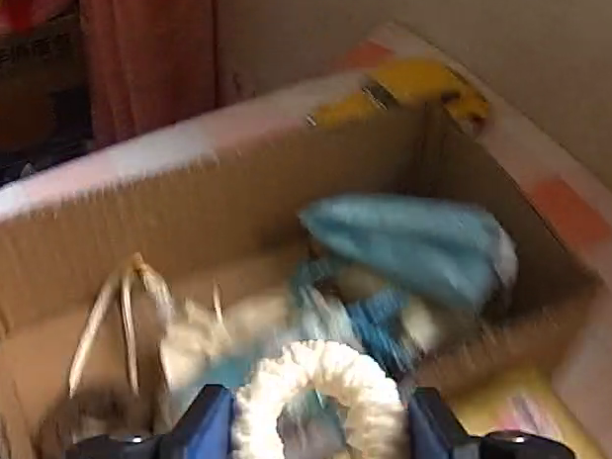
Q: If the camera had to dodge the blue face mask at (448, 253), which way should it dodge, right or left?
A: left
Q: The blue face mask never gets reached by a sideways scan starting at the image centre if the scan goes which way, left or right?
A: left
